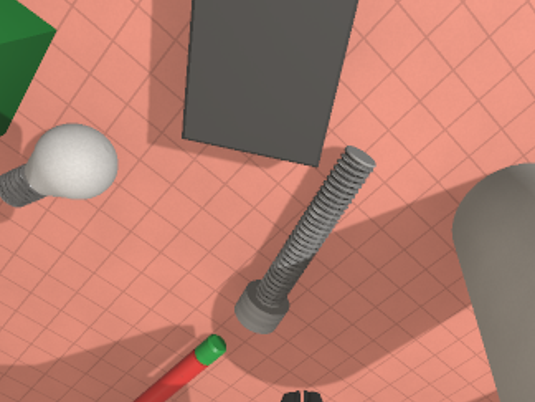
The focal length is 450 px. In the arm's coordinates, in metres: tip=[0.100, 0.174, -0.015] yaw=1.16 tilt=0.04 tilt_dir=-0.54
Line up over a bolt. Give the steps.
Bolt: at (303, 244)
Going straight down, the gripper lands at: (306, 271)
Error right in the picture ≈ 0.000 m
Error up in the picture ≈ 0.022 m
Picture right, in the arm's axes = (cos(yaw), sin(yaw)) = (cos(1.16), sin(1.16)) = (0.399, 0.917)
Picture up, in the arm's axes = (-sin(yaw), cos(yaw)) = (-0.917, 0.399)
Move = error right × picture right + error up × picture up = 0.000 × (0.399, 0.917) + 0.022 × (-0.917, 0.399) = (-0.020, 0.009) m
Target = tip + move = (0.100, 0.174) + (-0.020, 0.009) = (0.080, 0.183) m
Distance to move = √((-0.020)² + 0.009²) = 0.022 m
Lined up before the move (within 0.02 m)? 0.022 ≥ 0.02, so no
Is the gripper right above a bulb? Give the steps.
Bulb: at (61, 167)
Going straight down, the gripper lands at: (306, 271)
Error right in the picture ≈ -0.069 m
Error up in the picture ≈ 0.054 m
Picture right, in the arm's axes = (cos(yaw), sin(yaw)) = (cos(1.16), sin(1.16)) = (0.399, 0.917)
Picture up, in the arm's axes = (-sin(yaw), cos(yaw)) = (-0.917, 0.399)
Move = error right × picture right + error up × picture up = -0.069 × (0.399, 0.917) + 0.054 × (-0.917, 0.399) = (-0.077, -0.042) m
Target = tip + move = (0.100, 0.174) + (-0.077, -0.042) = (0.023, 0.132) m
Distance to move = √((-0.077)² + (-0.042)²) = 0.088 m
Lined up (within 0.02 m)? 0.088 ≥ 0.02, so no
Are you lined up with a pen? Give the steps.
Pen: at (160, 391)
Going straight down, the gripper lands at: (306, 271)
Error right in the picture ≈ -0.065 m
Error up in the picture ≈ -0.058 m
Picture right, in the arm's axes = (cos(yaw), sin(yaw)) = (cos(1.16), sin(1.16)) = (0.399, 0.917)
Picture up, in the arm's axes = (-sin(yaw), cos(yaw)) = (-0.917, 0.399)
Move = error right × picture right + error up × picture up = -0.065 × (0.399, 0.917) + (-0.058) × (-0.917, 0.399) = (0.027, -0.083) m
Target = tip + move = (0.100, 0.174) + (0.027, -0.083) = (0.127, 0.091) m
Distance to move = √(0.027² + (-0.083)²) = 0.087 m
Lined up (within 0.02 m)? 0.087 ≥ 0.02, so no
